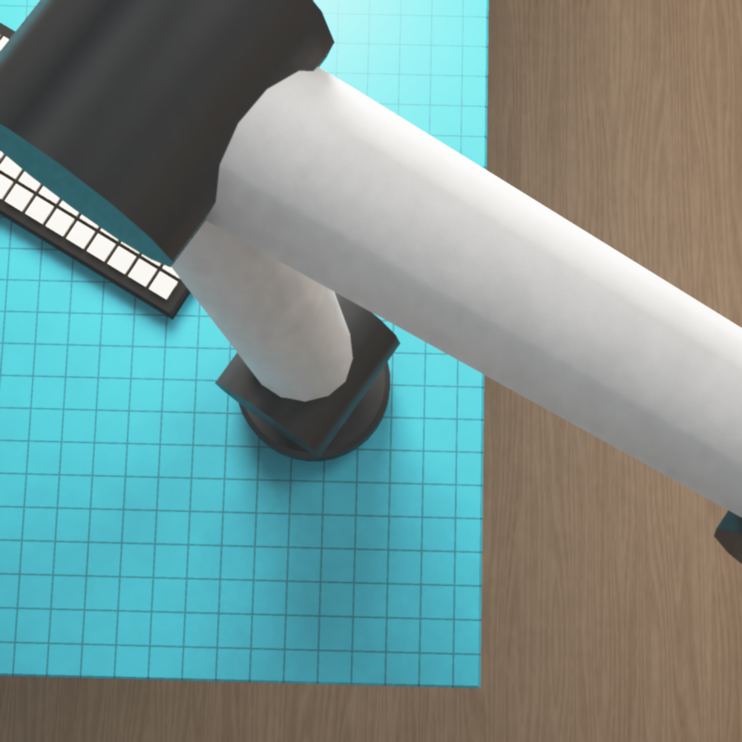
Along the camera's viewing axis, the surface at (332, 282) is 47.1 cm out.
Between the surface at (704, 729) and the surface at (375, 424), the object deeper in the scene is the surface at (704, 729).
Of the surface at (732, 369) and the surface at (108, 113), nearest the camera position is the surface at (108, 113).
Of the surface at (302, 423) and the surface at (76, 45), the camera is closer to the surface at (76, 45).
